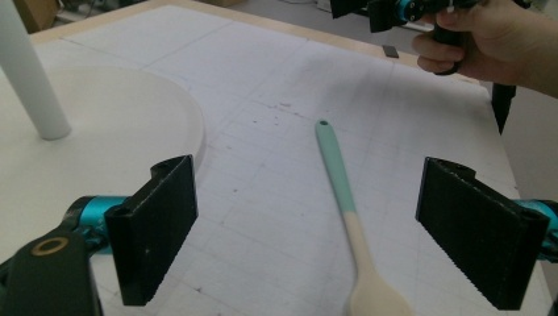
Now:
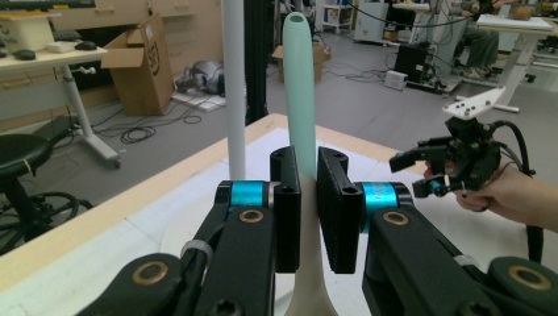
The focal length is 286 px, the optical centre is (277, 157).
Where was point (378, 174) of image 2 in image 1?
[306, 52]
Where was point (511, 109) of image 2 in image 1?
hidden
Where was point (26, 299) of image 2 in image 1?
out of view
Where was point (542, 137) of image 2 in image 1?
hidden
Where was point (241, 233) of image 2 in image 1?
on the gripper
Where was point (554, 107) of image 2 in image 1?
hidden
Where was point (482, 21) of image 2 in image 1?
out of view
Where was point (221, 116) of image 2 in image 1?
hidden
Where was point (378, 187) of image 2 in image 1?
moved
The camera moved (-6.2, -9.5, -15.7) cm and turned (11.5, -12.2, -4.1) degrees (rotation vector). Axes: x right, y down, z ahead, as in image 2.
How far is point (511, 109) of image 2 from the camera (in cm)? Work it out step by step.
In image 1: hidden, so can't triangulate
Estimated depth ≈ 267.7 cm
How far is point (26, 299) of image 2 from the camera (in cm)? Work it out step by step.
In image 1: out of view, so can't triangulate
Estimated depth ≈ 31.5 cm
